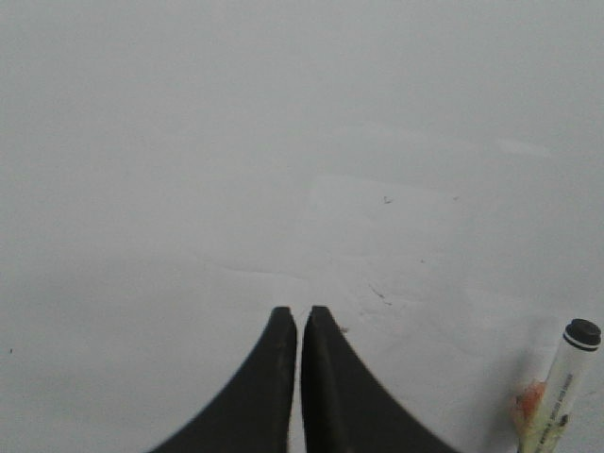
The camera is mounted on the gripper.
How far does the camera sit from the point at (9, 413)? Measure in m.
about 0.254 metres

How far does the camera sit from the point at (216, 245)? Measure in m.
about 0.219 metres

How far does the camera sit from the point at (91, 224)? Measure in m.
about 0.212 metres

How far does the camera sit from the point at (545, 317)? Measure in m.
about 0.242 metres

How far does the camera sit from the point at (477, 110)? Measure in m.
about 0.201 metres

